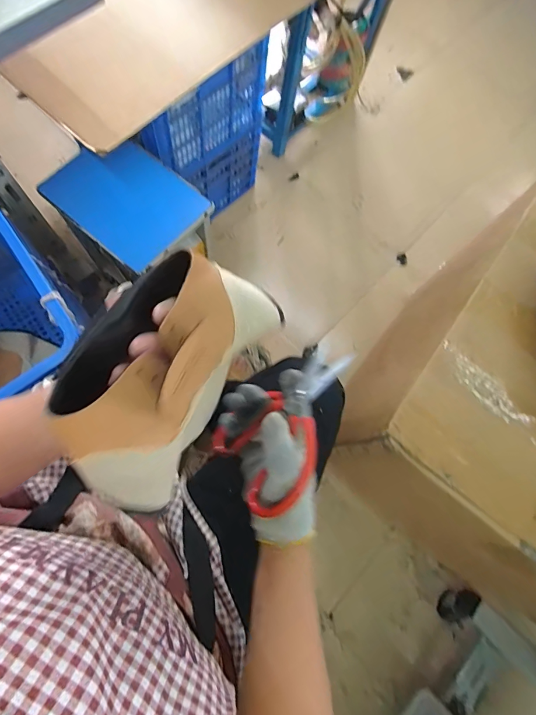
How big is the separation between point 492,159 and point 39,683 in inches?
71.84

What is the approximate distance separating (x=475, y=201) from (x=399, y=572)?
1.228m

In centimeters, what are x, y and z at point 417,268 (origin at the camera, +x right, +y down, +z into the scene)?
(50.0, -31.2, 129.1)

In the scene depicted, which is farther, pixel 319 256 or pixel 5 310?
pixel 319 256

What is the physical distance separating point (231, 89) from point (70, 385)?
0.952 m

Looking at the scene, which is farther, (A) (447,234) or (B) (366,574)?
(A) (447,234)

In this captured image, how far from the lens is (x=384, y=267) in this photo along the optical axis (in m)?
1.290

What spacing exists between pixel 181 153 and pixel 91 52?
0.285 metres

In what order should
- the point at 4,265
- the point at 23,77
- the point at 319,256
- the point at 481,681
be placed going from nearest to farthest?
the point at 23,77 < the point at 4,265 < the point at 481,681 < the point at 319,256

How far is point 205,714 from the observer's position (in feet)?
0.775

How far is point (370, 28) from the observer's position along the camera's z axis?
118.5 centimetres

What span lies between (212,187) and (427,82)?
3.659ft

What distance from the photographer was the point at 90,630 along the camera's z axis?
0.220 meters

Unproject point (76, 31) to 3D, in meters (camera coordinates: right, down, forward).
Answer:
(-0.369, -0.629, 0.652)

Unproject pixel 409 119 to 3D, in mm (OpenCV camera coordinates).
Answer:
(567, -968, 1487)

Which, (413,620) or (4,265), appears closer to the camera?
(4,265)

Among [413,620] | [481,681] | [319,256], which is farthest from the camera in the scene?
[319,256]

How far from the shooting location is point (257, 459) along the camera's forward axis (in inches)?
16.61

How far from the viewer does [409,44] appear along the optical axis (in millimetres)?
1557

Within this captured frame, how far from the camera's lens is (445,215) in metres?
1.363

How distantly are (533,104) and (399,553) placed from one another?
1.870 m

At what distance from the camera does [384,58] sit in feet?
5.008

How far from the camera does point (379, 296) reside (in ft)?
4.143
